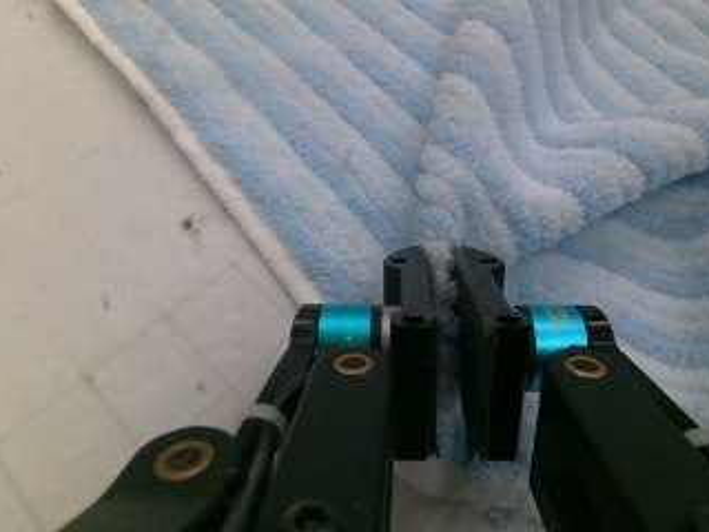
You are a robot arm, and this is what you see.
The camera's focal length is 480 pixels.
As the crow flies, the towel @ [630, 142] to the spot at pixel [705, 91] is 66 mm.
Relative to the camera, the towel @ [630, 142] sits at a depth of 124 mm.
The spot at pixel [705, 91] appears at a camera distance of 158 mm.
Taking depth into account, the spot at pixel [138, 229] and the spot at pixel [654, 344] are 124 mm apart.
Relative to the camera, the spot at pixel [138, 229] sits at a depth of 128 mm.
